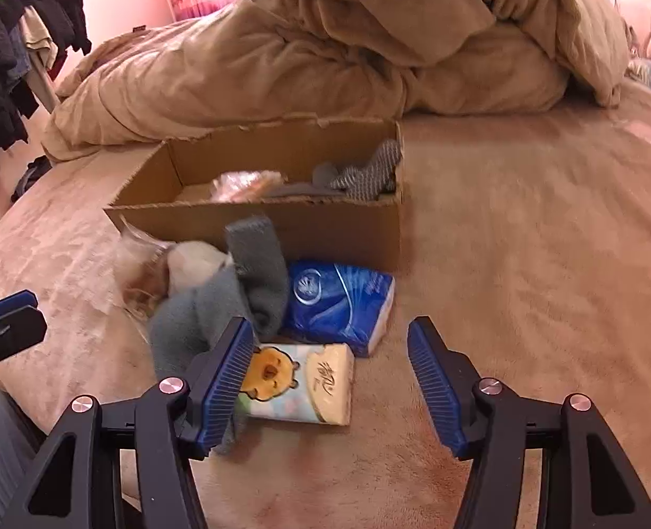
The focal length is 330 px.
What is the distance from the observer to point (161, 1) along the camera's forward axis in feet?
6.380

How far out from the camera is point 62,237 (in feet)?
1.166

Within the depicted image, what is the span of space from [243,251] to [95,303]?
0.190 m

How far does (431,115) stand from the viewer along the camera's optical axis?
16.51 inches

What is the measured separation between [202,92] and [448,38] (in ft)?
1.143

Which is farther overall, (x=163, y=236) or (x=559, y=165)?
(x=559, y=165)

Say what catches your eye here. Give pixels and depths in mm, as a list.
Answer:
- cartoon tissue pack (304,382): 169 mm
- blue tissue pack (341,303): 208 mm
- heaped blanket (388,23): 296 mm
- cardboard box (283,218): 211 mm

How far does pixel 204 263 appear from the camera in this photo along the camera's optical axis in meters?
0.228

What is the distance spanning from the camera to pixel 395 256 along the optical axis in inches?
8.90

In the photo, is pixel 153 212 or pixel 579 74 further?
pixel 579 74

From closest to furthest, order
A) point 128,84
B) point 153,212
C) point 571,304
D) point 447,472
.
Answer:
1. point 447,472
2. point 571,304
3. point 153,212
4. point 128,84

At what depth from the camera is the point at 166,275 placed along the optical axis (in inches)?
8.96

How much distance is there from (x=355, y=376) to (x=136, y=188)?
0.266 m

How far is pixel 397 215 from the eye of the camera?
0.198 meters

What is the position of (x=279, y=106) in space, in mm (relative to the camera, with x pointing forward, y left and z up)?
(411, 64, 218)

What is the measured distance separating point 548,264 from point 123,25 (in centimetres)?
296.5

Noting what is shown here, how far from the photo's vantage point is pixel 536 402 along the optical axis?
72 mm

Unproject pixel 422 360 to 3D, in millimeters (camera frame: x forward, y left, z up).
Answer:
(103, -32, -33)
